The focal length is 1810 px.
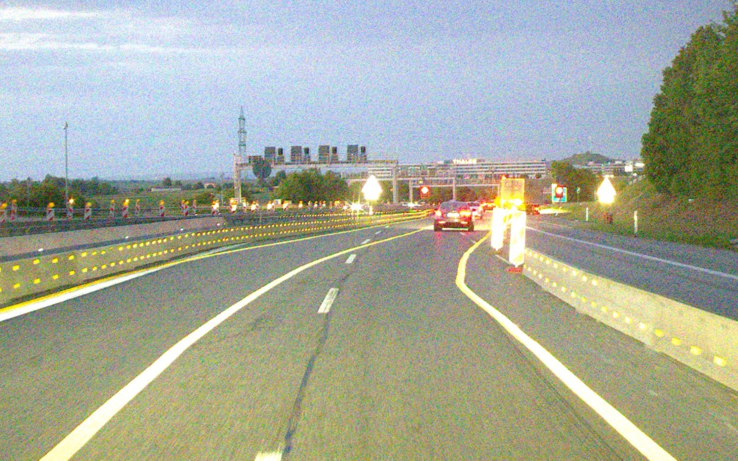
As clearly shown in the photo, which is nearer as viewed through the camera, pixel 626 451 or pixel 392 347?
pixel 626 451

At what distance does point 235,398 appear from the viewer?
13458 mm

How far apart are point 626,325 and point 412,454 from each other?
35.1 feet

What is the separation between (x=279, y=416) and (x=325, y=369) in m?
3.42

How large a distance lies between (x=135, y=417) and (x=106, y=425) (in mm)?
522

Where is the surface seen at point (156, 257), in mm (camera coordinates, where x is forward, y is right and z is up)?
(38026, -4459, -563)

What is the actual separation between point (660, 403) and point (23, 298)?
13529 mm

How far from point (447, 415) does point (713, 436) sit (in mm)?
1958

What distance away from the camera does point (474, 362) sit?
16575 millimetres

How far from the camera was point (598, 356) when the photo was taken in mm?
17369

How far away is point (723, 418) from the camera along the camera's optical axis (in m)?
12.5

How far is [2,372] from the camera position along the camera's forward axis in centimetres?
1521

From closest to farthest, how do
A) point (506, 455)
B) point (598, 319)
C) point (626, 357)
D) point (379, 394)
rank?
point (506, 455), point (379, 394), point (626, 357), point (598, 319)

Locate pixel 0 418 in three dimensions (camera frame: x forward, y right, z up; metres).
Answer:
(12.04, -2.44, -1.24)

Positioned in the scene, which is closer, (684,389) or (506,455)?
(506,455)

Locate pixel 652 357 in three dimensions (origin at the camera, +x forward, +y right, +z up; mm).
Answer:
(17428, 2718, -1213)

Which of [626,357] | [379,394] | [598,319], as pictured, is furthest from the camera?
[598,319]

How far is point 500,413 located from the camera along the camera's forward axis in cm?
1273

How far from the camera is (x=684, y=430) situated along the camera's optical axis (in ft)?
39.2

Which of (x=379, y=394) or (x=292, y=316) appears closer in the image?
(x=379, y=394)

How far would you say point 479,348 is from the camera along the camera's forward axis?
59.7 feet

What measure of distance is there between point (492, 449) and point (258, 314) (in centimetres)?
1226

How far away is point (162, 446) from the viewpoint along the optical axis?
11.0 metres
